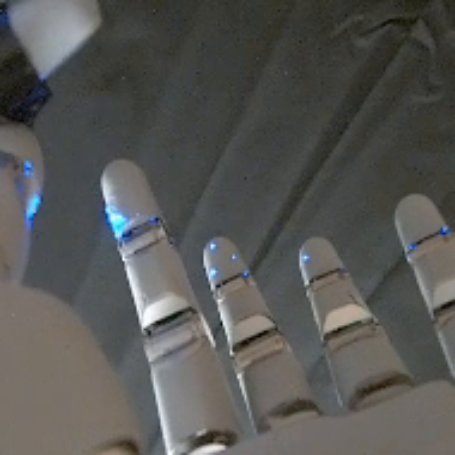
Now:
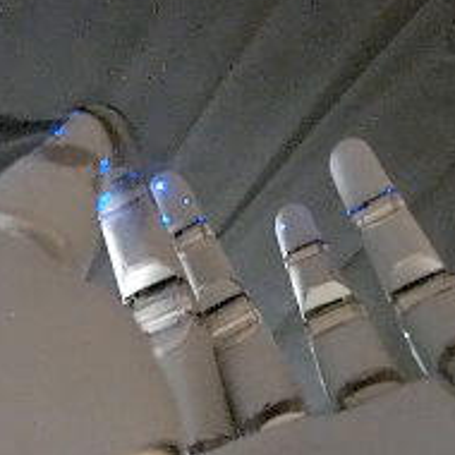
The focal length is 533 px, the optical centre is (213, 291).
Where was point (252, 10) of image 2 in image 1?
[240, 88]
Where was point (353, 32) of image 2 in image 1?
[334, 91]
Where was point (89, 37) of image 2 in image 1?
[100, 135]
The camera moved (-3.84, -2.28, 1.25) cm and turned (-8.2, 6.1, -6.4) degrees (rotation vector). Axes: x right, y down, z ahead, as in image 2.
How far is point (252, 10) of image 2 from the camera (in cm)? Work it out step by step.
In image 1: (240, 88)
Lens distortion: small, but non-square pixels can throw off triangulation
Estimated depth ≈ 47.8 cm
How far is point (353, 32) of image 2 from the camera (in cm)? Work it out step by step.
In image 1: (334, 91)
Lens distortion: small, but non-square pixels can throw off triangulation
Estimated depth ≈ 45.8 cm
